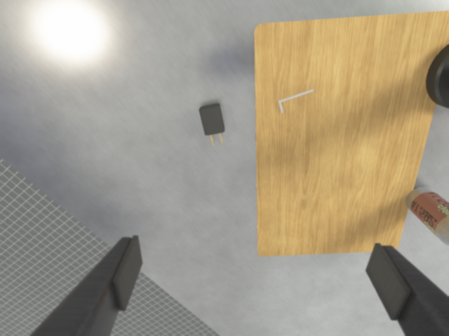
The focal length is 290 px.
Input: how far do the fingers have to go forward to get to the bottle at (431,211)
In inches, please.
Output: roughly 9.7 inches
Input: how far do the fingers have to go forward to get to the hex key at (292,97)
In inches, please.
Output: roughly 11.6 inches
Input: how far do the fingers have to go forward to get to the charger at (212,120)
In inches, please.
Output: roughly 10.9 inches
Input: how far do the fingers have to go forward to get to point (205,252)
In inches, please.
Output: roughly 11.3 inches
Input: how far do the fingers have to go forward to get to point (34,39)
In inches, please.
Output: roughly 11.7 inches
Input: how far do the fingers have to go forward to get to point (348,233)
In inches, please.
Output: roughly 11.5 inches
